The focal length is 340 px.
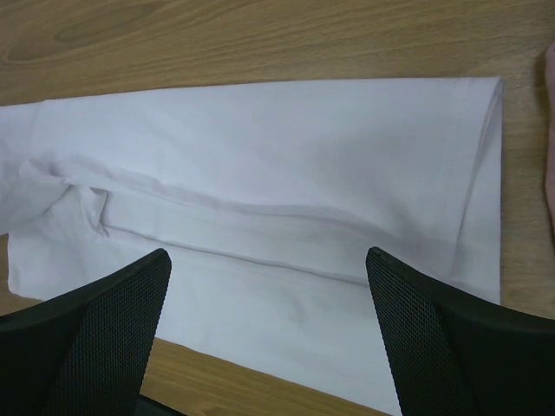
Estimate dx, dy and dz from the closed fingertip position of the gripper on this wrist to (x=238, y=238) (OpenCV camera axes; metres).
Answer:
(-0.027, 0.004, 0.128)

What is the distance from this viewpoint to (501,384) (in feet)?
0.196

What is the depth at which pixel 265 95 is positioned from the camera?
9.46 inches

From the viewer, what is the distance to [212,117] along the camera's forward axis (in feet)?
0.871

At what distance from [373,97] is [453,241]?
3.89 inches

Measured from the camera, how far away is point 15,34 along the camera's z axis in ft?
1.213

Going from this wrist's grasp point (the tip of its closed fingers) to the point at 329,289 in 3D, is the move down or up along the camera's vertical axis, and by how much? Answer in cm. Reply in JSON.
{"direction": "down", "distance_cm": 3.8}

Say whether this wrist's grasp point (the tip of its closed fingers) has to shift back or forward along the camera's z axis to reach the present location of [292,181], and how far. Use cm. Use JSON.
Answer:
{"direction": "forward", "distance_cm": 9.5}

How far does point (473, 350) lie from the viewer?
0.066 meters

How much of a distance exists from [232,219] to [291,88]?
0.111m

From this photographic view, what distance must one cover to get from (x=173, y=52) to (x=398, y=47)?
17.5cm

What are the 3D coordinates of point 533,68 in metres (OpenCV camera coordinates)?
(0.127, -0.071, 0.168)

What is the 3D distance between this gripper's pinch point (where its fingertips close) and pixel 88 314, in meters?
0.076

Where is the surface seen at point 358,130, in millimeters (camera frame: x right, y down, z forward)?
(50, -50, 215)

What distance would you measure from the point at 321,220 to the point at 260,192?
0.052 metres

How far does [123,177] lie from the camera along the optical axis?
329 millimetres

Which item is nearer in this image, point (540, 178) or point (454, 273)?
point (540, 178)

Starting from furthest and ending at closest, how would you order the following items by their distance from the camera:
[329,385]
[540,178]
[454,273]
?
[329,385] > [454,273] > [540,178]

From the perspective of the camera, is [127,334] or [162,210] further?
[162,210]

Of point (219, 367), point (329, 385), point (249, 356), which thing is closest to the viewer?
point (329, 385)

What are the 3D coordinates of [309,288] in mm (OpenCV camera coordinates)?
(22, 59, 255)

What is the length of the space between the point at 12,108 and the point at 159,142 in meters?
0.239

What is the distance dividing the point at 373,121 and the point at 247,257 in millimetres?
142

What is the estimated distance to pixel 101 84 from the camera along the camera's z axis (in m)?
0.320

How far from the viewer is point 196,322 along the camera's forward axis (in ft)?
1.050

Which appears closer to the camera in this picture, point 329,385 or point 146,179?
point 329,385

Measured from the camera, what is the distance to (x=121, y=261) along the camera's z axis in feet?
1.172
